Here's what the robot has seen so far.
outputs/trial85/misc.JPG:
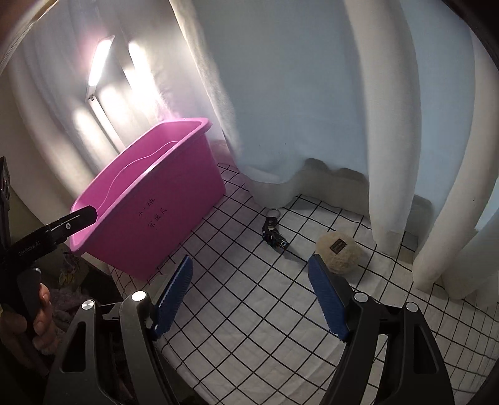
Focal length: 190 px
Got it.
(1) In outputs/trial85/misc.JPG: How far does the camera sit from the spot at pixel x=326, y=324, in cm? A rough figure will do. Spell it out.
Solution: twenty-three centimetres
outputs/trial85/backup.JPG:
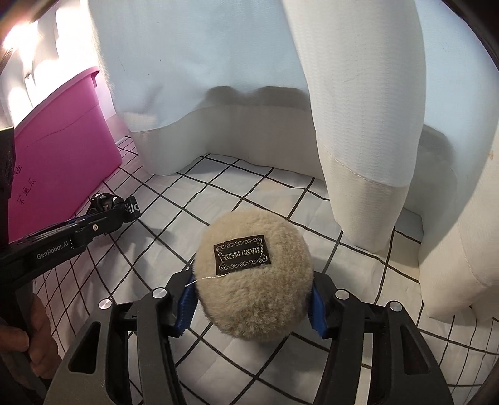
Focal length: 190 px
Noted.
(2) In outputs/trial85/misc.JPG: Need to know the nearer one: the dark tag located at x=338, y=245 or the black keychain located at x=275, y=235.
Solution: the dark tag
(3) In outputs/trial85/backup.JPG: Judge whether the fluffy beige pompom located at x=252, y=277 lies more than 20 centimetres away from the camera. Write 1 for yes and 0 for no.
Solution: 0
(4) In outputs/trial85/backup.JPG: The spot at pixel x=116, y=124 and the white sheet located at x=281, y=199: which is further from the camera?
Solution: the spot at pixel x=116, y=124
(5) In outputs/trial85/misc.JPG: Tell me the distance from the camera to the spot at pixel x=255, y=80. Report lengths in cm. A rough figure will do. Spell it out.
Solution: twenty-two centimetres
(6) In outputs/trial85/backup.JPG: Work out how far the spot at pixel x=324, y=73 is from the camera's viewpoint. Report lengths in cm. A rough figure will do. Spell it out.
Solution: seven centimetres
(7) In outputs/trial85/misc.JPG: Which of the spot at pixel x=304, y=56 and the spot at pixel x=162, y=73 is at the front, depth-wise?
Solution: the spot at pixel x=304, y=56
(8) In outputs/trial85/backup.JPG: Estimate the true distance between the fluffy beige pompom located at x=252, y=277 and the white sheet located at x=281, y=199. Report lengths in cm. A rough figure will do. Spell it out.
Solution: eleven centimetres
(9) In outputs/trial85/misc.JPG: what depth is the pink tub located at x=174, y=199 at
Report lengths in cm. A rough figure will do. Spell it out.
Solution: thirty-four centimetres
